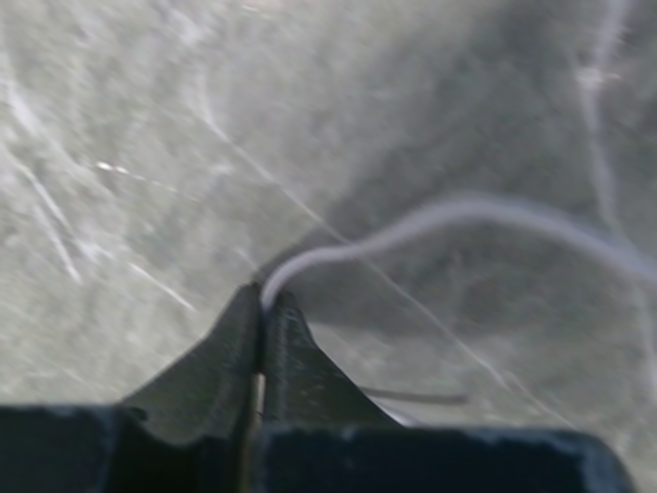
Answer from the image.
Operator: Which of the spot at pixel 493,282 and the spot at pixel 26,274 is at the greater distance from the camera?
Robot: the spot at pixel 26,274
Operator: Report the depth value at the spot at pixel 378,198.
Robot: 0.131 m
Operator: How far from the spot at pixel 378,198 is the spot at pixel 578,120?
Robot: 0.041 m
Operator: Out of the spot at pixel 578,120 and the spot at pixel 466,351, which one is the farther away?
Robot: the spot at pixel 466,351
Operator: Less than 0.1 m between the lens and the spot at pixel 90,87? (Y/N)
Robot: N
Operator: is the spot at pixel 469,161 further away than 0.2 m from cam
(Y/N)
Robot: N
